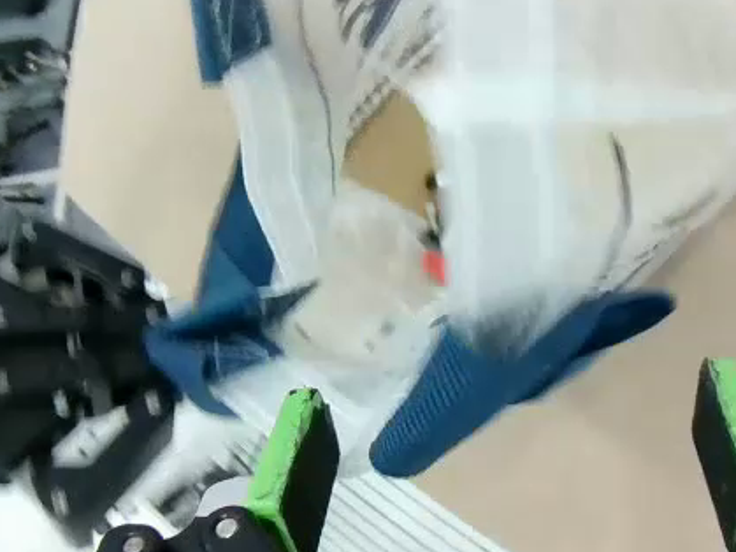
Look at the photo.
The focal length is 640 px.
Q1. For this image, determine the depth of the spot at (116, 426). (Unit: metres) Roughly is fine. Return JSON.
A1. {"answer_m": 0.19}

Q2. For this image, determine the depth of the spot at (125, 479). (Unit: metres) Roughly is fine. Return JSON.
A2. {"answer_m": 0.18}

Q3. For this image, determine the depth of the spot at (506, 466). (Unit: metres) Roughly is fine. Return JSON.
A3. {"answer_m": 0.47}

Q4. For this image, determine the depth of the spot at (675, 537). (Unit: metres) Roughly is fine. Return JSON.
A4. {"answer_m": 0.40}

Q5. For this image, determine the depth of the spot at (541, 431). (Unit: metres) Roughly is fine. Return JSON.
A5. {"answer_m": 0.45}

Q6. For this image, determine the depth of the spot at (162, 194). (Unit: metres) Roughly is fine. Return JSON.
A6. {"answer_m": 0.63}

